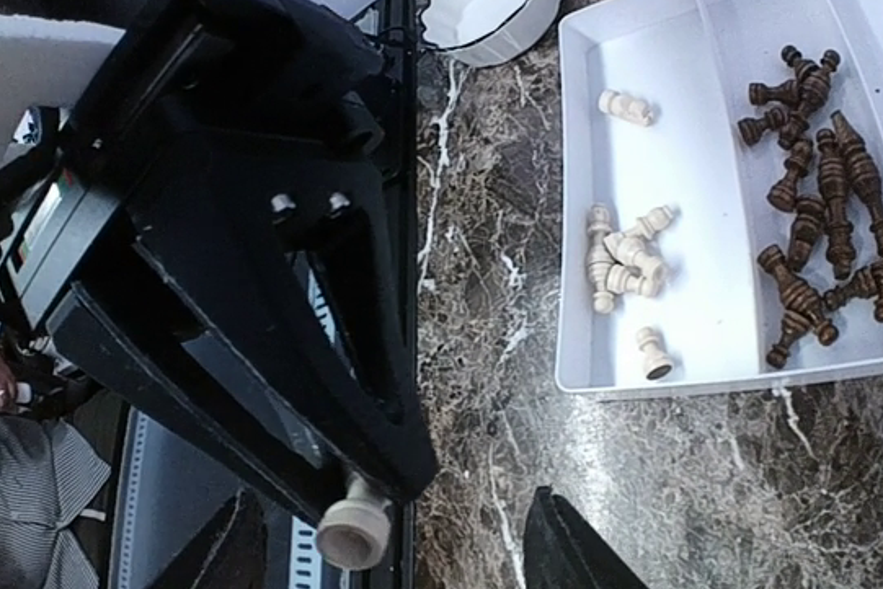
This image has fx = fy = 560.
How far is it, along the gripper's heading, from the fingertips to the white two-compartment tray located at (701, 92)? The white two-compartment tray located at (701, 92) is 25.5 cm ahead.
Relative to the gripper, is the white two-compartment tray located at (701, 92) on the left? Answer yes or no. No.
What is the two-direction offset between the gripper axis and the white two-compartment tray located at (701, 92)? The sideways and vertical offset from the gripper's axis to the white two-compartment tray located at (701, 92) is 19.2 cm to the right and 3.9 cm up.
